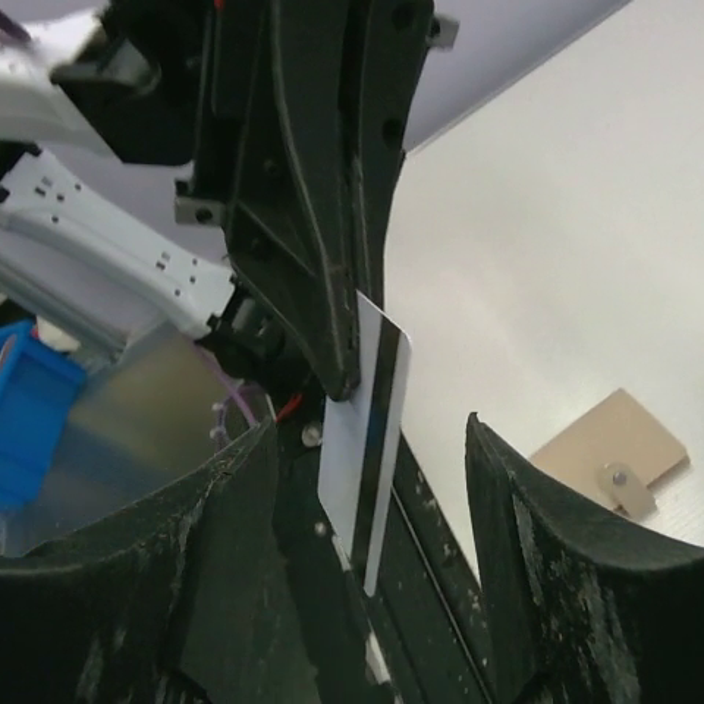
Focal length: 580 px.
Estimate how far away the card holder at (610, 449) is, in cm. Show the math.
True size ≈ 7.7 cm
Opposite edges: (574, 422), (651, 492)
Size in the image = sqrt((651 - 574)^2 + (492 - 422)^2) = 104 px
Depth = focal length * true size / size in the image = 580 * 7.7 / 104 = 42.9 cm
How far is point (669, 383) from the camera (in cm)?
46.6
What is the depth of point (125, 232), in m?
0.49
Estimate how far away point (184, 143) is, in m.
0.29
